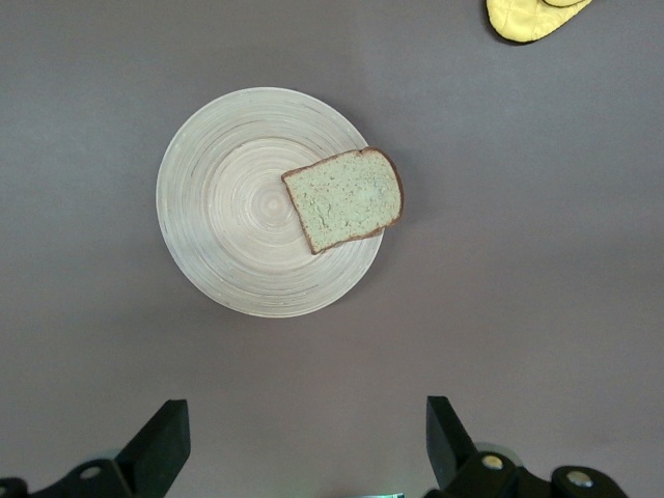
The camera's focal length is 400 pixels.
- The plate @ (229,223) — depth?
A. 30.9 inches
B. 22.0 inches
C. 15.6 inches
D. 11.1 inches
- B
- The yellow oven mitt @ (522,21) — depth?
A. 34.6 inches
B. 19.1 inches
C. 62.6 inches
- B
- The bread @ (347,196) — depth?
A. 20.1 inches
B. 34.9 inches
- A
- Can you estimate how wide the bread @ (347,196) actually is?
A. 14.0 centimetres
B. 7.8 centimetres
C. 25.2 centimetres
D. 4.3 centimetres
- A
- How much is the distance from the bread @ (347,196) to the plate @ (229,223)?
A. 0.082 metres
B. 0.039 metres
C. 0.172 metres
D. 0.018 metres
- C
